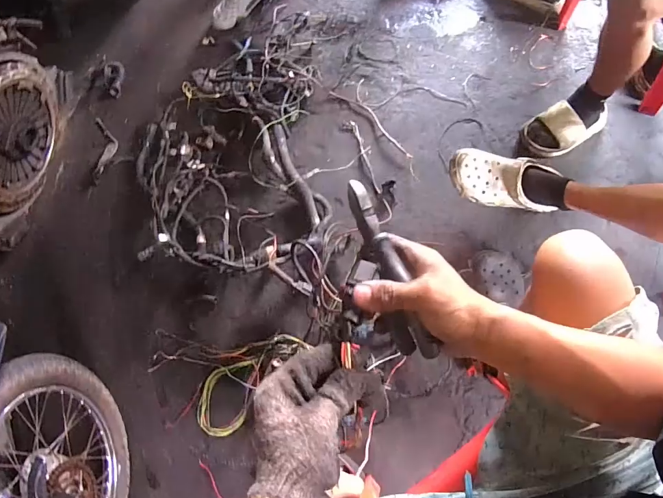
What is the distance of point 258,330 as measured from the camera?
968 millimetres

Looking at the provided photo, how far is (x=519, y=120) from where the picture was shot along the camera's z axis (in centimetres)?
96.5

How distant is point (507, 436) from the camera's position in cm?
41.2

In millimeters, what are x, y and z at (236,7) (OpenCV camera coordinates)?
(-348, -805, 1217)

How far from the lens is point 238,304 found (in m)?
1.000

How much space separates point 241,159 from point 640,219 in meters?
0.926

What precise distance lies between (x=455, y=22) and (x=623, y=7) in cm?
64.9

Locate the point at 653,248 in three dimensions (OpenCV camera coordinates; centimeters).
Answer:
(78.4, -2.2, 81.5)

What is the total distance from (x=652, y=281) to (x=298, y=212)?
34.95 inches

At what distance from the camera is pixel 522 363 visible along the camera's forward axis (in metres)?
0.301

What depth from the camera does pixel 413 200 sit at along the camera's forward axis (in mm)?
966

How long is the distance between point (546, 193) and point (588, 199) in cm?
9.4

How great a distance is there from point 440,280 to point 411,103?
33.35 inches

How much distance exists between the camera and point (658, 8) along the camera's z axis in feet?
1.556

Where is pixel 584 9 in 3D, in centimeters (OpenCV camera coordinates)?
(75.6, -80.6, 101.0)

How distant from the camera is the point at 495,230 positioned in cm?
91.7

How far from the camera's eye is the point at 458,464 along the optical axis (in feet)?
1.554

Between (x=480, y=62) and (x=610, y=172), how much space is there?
46.2cm
